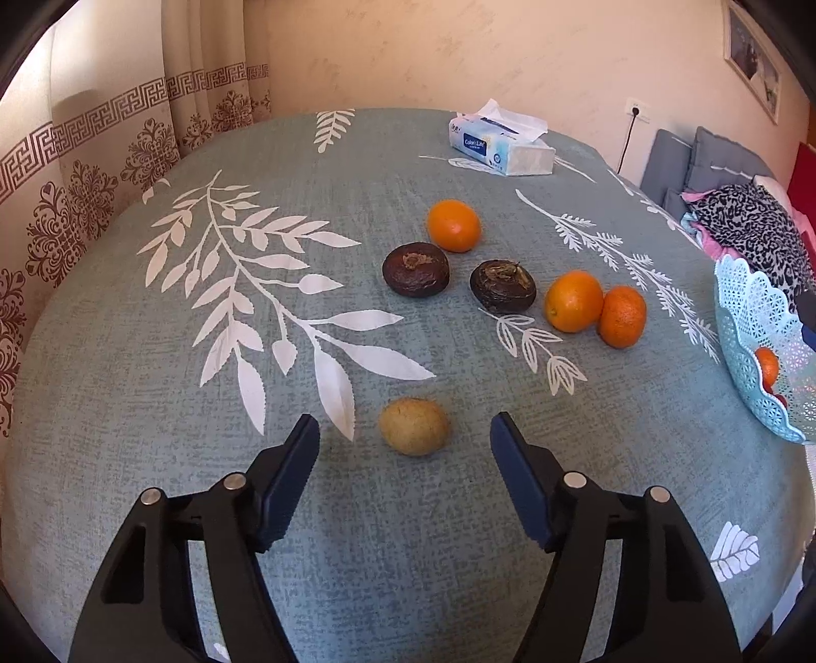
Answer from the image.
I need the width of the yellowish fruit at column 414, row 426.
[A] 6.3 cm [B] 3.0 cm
[B] 3.0 cm
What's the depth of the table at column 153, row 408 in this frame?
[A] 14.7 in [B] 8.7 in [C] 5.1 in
[C] 5.1 in
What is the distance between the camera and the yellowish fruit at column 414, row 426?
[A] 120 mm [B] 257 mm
[A] 120 mm
